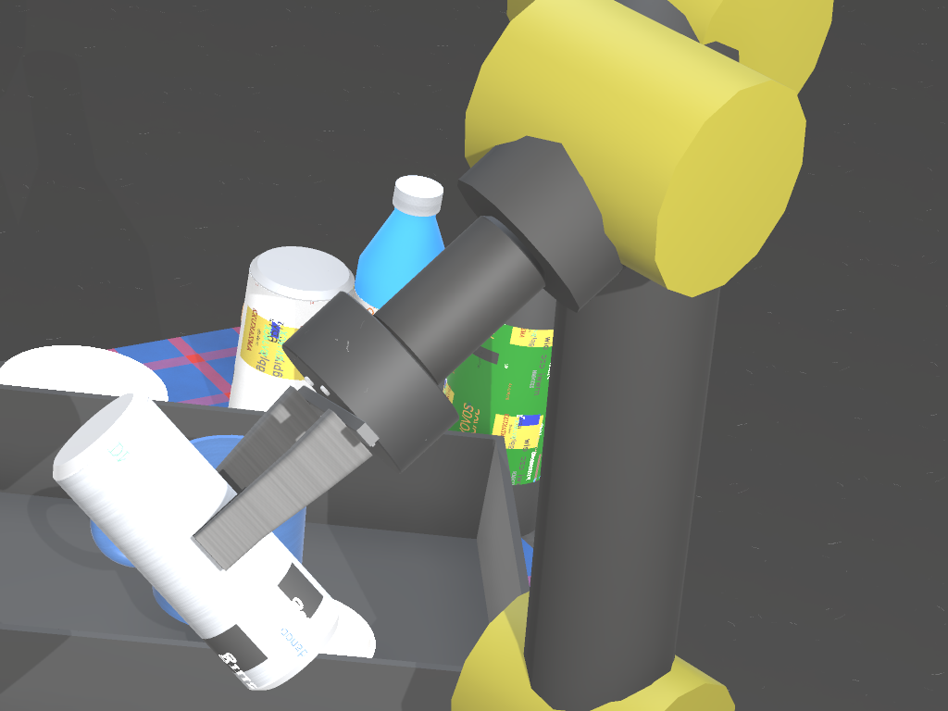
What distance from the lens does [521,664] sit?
6.085 feet

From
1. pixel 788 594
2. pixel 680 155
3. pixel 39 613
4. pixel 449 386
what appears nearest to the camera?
pixel 680 155

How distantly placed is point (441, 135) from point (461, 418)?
2.581 meters

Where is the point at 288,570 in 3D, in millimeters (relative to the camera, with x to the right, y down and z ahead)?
(-79, 92, 1535)

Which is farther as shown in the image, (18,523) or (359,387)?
(18,523)

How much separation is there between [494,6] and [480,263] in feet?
11.994

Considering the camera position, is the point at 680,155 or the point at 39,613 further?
the point at 39,613

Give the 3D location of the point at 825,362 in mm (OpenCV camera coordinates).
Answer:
(428, 8, 4377)

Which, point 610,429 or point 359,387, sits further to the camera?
point 610,429

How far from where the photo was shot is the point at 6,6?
4.887m

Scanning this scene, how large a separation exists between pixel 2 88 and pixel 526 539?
100.40 inches

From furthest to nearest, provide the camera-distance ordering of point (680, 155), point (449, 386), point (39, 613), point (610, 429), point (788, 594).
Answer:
point (788, 594) > point (449, 386) > point (39, 613) > point (610, 429) > point (680, 155)

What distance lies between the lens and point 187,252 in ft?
14.279

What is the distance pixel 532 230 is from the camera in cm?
152.4

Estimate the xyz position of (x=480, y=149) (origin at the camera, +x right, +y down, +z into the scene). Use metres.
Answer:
(0.003, -0.090, 1.566)

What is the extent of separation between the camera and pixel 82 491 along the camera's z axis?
4.956 ft

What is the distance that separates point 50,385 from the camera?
228.9cm

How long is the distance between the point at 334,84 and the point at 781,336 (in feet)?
2.575

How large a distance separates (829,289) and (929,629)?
0.773 meters

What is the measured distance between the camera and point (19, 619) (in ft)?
6.760

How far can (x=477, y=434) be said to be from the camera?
7.175ft

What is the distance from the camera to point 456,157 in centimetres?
470.7

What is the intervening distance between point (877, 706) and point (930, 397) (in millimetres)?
703
